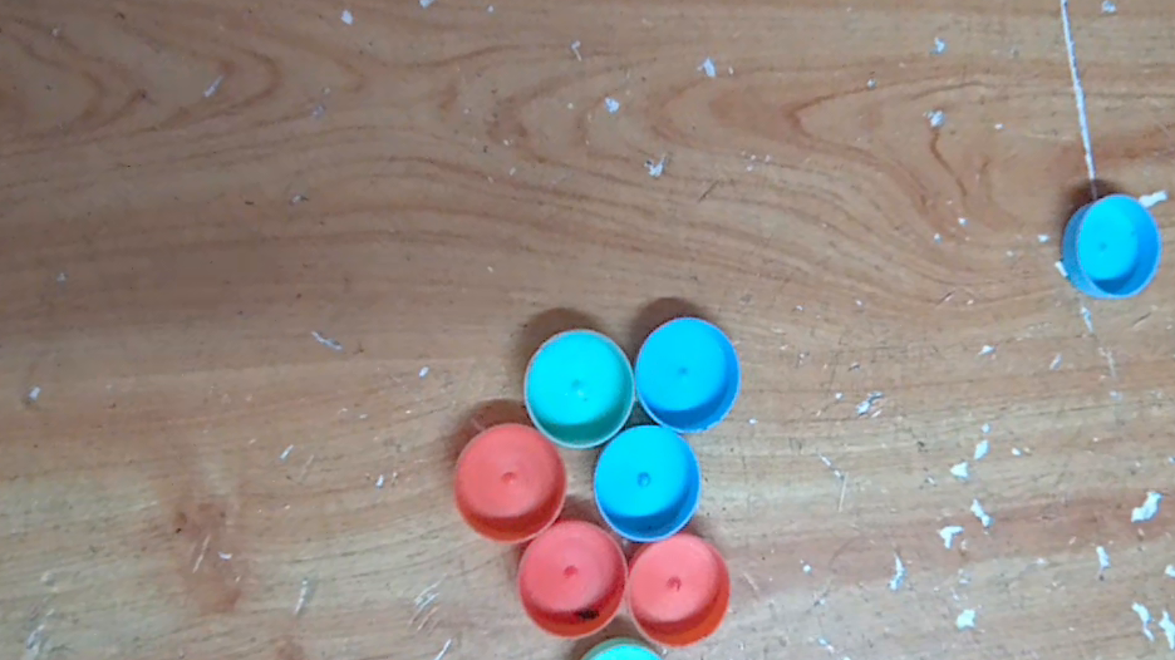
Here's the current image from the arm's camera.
> Which side of the frame, left or right, holds the blue cap at column 1106, row 237?
[1] left
[2] right
[2]
> Pushing the red cap at column 679, row 592 in a straight line until it touches the blue cap at column 1106, row 237: which way does the red cap at column 679, row 592 travel in the camera's view, left or right?
[1] left
[2] right
[2]
